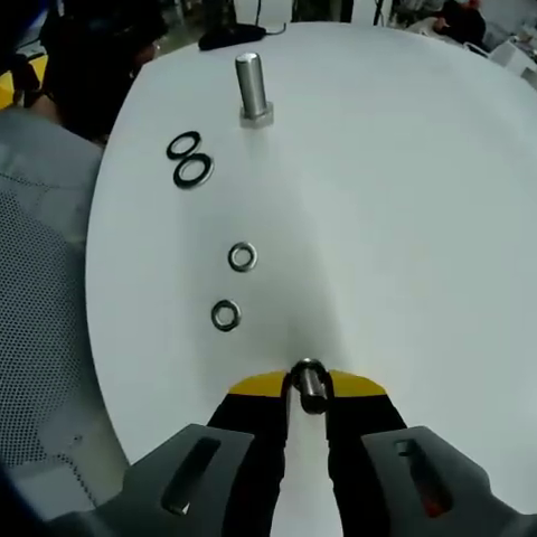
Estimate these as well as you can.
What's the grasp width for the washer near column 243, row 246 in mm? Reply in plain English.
The width of the washer near column 243, row 246 is 19 millimetres.
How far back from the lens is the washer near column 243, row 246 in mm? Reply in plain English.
Seen from the camera, the washer near column 243, row 246 lies at a depth of 152 millimetres.
